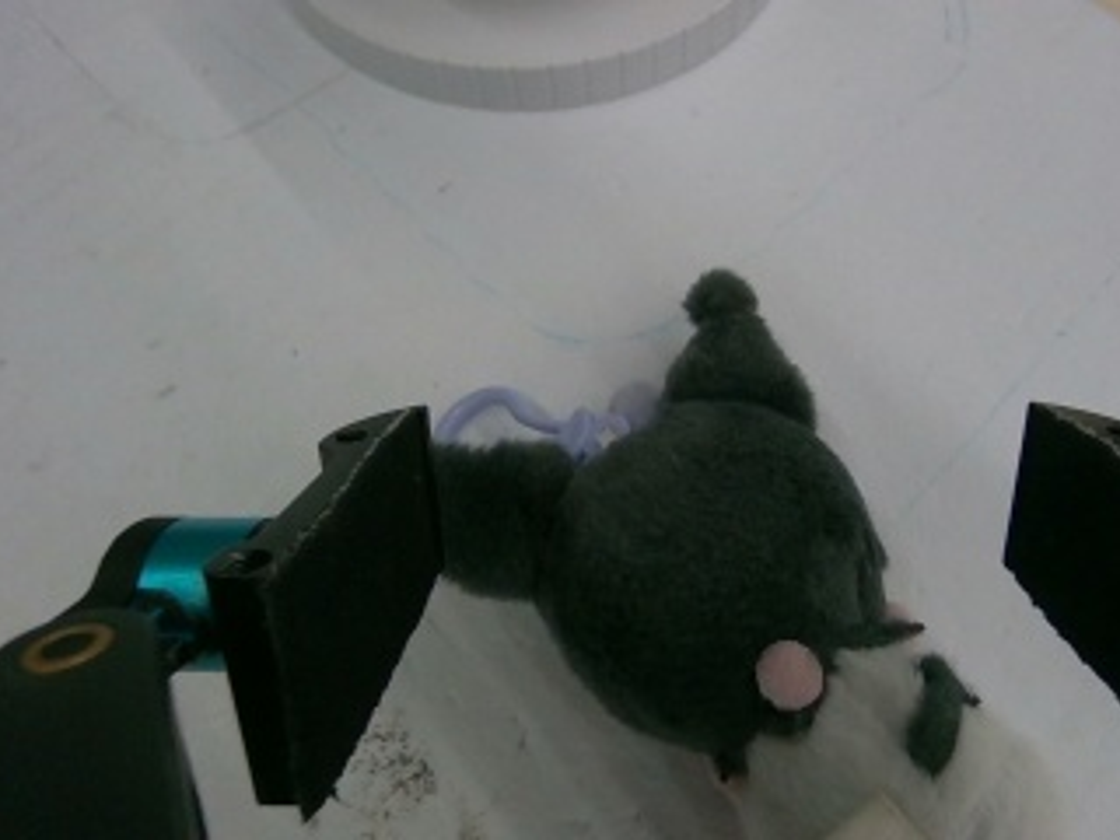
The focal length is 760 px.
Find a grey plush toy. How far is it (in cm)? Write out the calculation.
Pixel: (687, 551)
Opposite edges: (554, 631), (831, 454)
Size in the image = sqrt((831 - 554)^2 + (631 - 454)^2) = 329 px
True size: about 5.9 cm
Distance from the camera = focal length * true size / size in the image = 760 * 5.9 / 329 = 13.6 cm
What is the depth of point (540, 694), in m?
0.161
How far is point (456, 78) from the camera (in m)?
0.213
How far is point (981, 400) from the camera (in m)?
0.186
